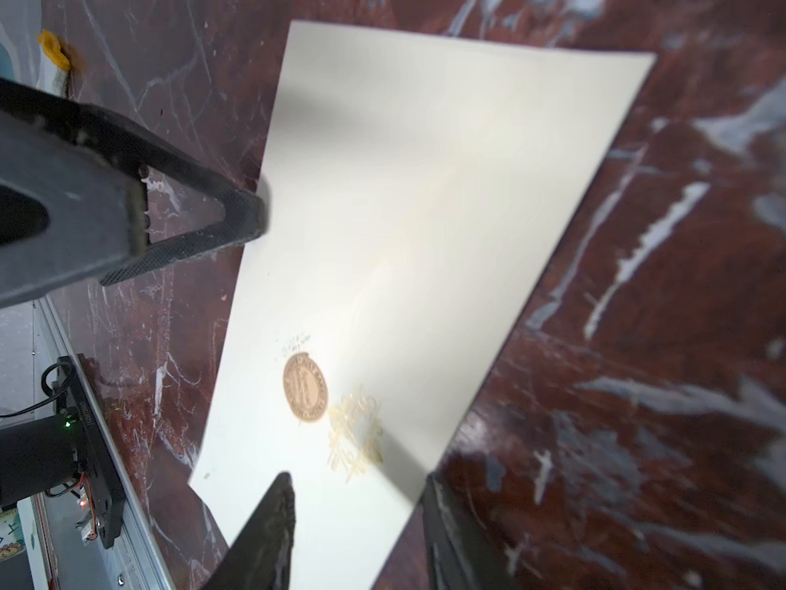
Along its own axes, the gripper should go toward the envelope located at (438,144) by 1 inch right and 3 inches up.
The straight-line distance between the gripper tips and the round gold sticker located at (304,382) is 2 inches.
